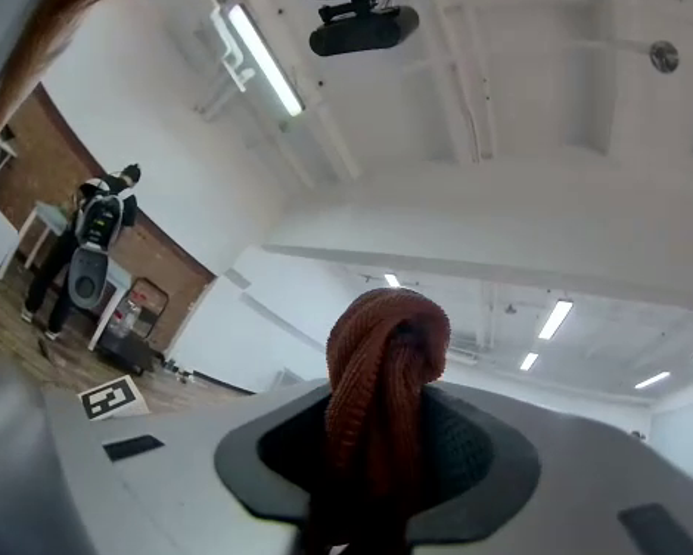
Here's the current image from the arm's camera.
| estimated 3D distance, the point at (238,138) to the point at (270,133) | 1.06 m |
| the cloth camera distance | 0.07 m |
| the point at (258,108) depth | 2.53 m |
